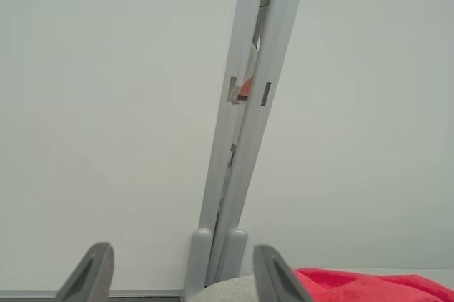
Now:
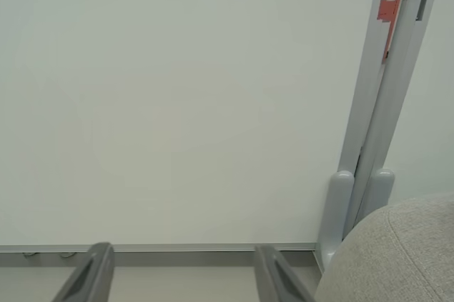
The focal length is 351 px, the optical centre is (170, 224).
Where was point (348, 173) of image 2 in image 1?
[208, 231]
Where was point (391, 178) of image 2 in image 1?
[245, 236]
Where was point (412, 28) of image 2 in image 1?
[258, 112]
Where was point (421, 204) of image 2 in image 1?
[237, 290]
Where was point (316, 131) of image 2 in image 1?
[177, 192]
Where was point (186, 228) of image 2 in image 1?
[53, 276]
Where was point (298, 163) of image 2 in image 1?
[162, 219]
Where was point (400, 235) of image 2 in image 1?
out of view
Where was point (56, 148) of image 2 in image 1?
out of view
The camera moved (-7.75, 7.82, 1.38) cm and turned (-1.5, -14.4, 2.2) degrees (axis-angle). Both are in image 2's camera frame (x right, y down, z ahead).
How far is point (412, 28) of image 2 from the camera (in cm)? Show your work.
Match in image 1: (258, 112)
Lens distortion: too large to triangulate
Depth: about 47.8 cm
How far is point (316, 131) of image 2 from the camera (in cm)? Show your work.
Match in image 1: (177, 192)
Lens distortion: small
Corrected for the turn = (177, 192) rotated by (1.5, 14.4, -2.2) degrees = (266, 179)
Parallax in x = 266 - 316 = -50 px
Pixels from centre = 266 - 170 = 96 px
Depth = (focal length * move right - pixels from centre * move ahead) / parallax = (351 * (-7.75) - 96 * 1.38) / (-50) = (-2720.25 - 132.48) / (-50) = -2852.73 / (-50) = 57.1 cm
